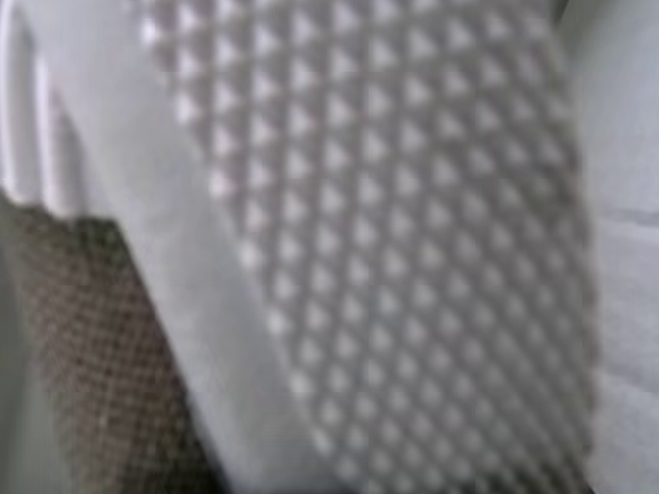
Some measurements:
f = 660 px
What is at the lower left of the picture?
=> It is a dark brownish surface with a fine, mesh-like texture.
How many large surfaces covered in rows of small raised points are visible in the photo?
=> One
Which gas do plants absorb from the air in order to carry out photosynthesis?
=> Carbon dioxide
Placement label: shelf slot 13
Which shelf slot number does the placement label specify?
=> The label specifies shelf slot 13.
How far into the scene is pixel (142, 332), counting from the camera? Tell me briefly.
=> The camera is separated from pixel (142, 332) by 6.2 centimeters.
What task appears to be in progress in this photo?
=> The task cannot be determined with certainty, as the view is a blurry close-up of textured surfaces.
